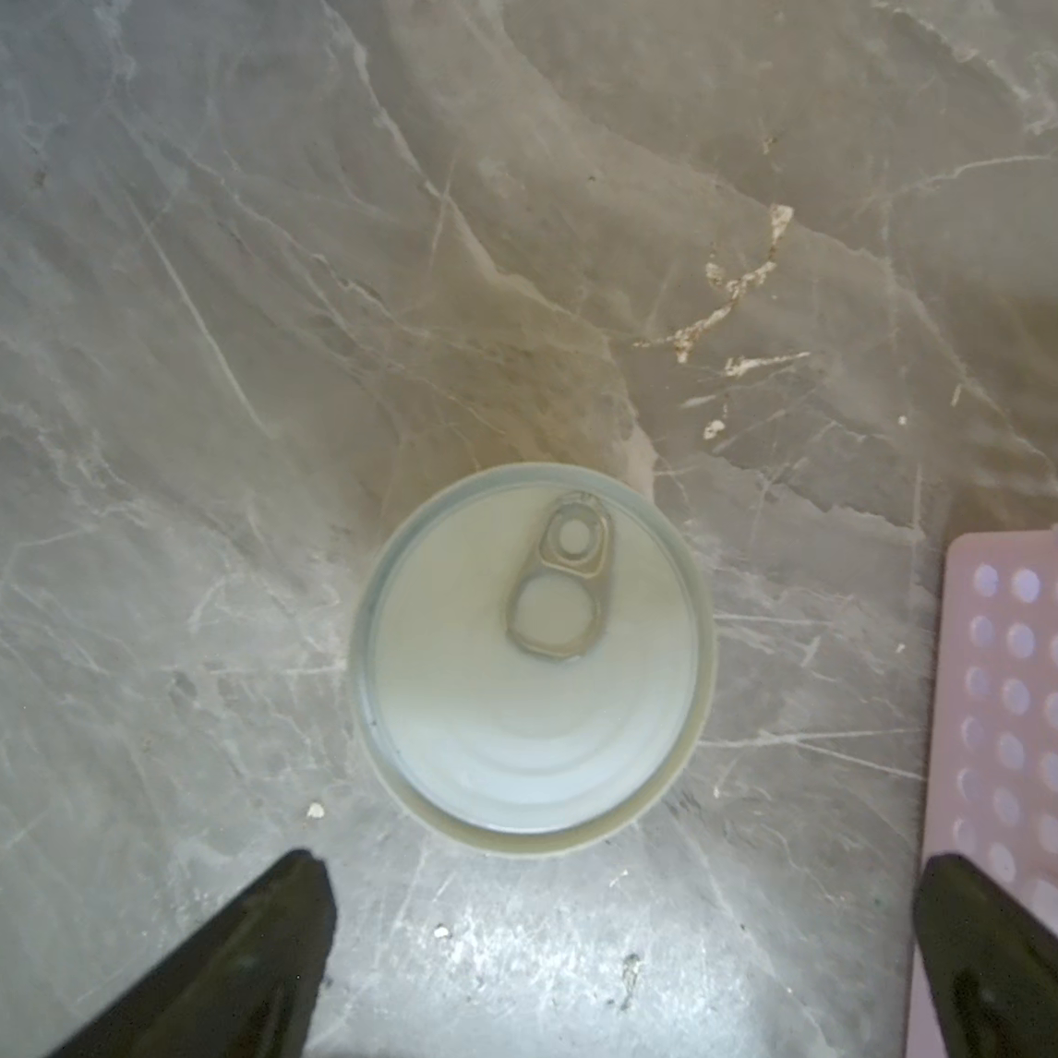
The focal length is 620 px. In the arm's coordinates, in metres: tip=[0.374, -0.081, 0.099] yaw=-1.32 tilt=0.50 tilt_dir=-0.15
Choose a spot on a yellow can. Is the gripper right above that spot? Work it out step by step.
Yellow can: pixel (534, 661)
Where the gripper would land: (578, 792)
Gap right in the picture: about -0.009 m
Gap up in the picture: about 0.027 m
Picture right, in the arm's axes = (cos(yaw), sin(yaw)) = (cos(-1.32), sin(-1.32)) = (0.248, -0.969)
Picture up, in the arm's axes = (-sin(yaw), cos(yaw)) = (0.969, 0.248)
Move = gap right * picture right + gap up * picture up = -0.009 * (0.248, -0.969) + 0.027 * (0.969, 0.248) = (0.024, 0.015) m
New position = tip + move = (0.374, -0.081) + (0.024, 0.015) = (0.398, -0.066) m
Distance to move = sqrt(0.024^2 + 0.015^2) = 0.028 m
Lined up (within 0.02 m)? 0.028 >= 0.02, so no
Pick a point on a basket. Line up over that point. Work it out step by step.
Basket: pixel (1046, 691)
Where the gripper would land: (578, 792)
Gap right in the picture: about 0.127 m
Gap up in the picture: about 0.012 m
Picture right, in the arm's axes = (cos(yaw), sin(yaw)) = (cos(-1.32), sin(-1.32)) = (0.248, -0.969)
Picture up, in the arm's axes = (-sin(yaw), cos(yaw)) = (0.969, 0.248)
Move = gap right * picture right + gap up * picture up = 0.127 * (0.248, -0.969) + 0.012 * (0.969, 0.248) = (0.043, -0.120) m
New position = tip + move = (0.374, -0.081) + (0.043, -0.120) = (0.417, -0.201) m
Distance to move = sqrt(0.043^2 + (-0.120)^2) = 0.127 m
Lined up before the move (within 0.02 m)? 0.127 >= 0.02, so no
